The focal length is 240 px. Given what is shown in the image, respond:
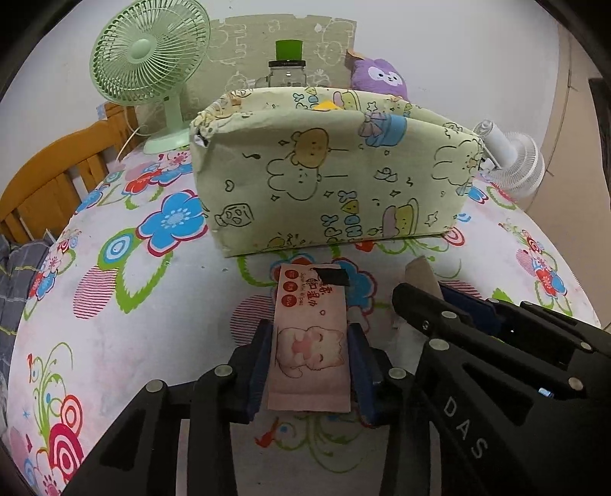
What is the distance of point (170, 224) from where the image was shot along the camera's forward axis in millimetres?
189

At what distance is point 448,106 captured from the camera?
20.54 inches

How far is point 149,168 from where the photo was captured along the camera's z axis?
0.29 metres

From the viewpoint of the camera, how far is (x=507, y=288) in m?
0.15

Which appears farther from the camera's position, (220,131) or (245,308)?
(245,308)

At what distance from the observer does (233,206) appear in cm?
12.6

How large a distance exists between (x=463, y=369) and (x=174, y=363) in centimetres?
13.5

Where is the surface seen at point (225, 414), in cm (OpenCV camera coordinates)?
(-2.7, 4.8, 6.2)

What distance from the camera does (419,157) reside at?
0.392 feet

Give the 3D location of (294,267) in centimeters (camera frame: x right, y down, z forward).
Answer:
(-0.9, 0.1, 14.9)

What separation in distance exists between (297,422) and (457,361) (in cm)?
7.9

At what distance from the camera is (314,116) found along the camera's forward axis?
94 millimetres

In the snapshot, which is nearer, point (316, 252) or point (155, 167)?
point (316, 252)

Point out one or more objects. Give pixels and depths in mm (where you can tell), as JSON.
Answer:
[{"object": "purple plush", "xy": [378, 78], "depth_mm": 380}, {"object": "green lid", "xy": [289, 50]}, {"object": "white fan", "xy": [512, 164]}, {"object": "green desk fan", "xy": [149, 53]}, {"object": "pale green cartoon-print fabric bin", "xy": [336, 183], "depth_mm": 128}]

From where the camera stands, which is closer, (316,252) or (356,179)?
(356,179)

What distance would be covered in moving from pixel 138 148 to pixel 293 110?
1.680 feet

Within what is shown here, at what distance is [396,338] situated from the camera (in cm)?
12.5
